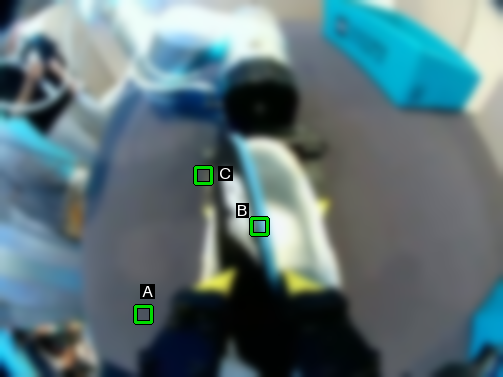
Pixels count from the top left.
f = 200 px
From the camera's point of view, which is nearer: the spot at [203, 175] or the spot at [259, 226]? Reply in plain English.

In the comparison between the spot at [203, 175] and the spot at [259, 226], the closer to the camera is the spot at [259, 226].

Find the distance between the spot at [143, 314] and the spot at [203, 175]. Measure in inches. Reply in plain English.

The spot at [143, 314] and the spot at [203, 175] are 8.3 inches apart.

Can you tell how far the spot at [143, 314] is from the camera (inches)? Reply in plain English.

The spot at [143, 314] appears at a camera distance of 7.4 inches.

